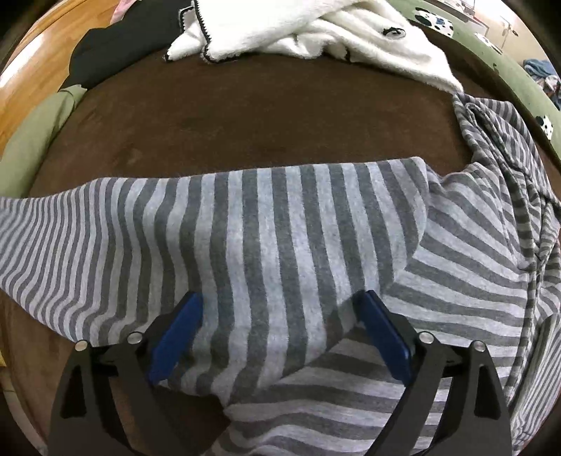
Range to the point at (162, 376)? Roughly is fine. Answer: Roughly 6 cm from the viewpoint.
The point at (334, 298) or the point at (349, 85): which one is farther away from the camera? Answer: Looks like the point at (349, 85).
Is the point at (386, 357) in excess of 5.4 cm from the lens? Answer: yes
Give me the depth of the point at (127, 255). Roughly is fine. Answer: The point at (127, 255) sits about 12 cm away.
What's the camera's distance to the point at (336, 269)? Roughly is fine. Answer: It's roughly 11 cm from the lens.
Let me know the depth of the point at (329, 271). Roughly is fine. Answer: Roughly 11 cm from the viewpoint.
